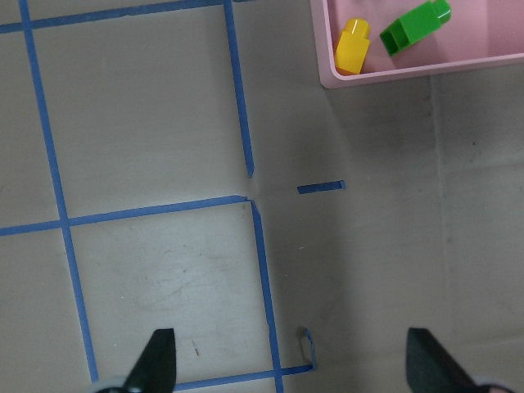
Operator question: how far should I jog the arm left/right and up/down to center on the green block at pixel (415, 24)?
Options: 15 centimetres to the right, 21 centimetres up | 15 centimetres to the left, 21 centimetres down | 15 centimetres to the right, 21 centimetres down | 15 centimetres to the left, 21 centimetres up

15 centimetres to the right, 21 centimetres up

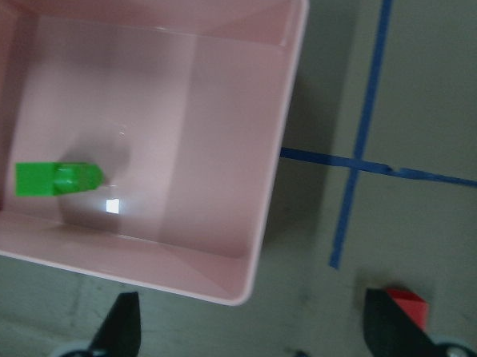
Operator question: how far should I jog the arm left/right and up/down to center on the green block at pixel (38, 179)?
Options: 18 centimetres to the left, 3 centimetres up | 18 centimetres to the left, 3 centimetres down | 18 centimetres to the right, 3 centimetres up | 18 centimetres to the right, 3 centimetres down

18 centimetres to the left, 3 centimetres up

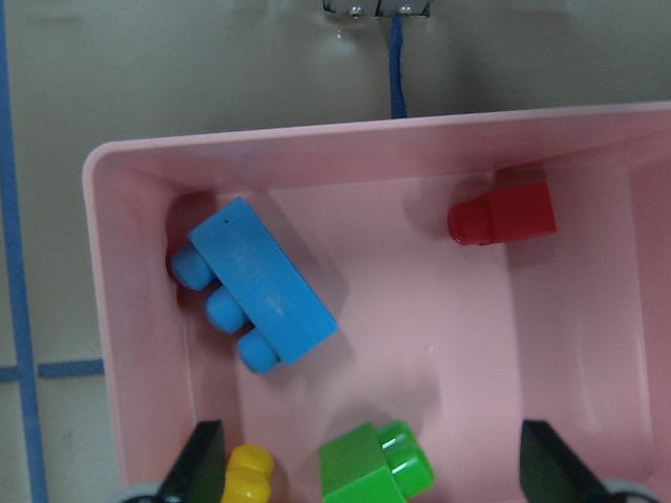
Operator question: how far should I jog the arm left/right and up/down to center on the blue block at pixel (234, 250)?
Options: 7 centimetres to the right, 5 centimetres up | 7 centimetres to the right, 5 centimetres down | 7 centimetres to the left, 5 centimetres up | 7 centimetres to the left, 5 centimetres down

7 centimetres to the left, 5 centimetres up

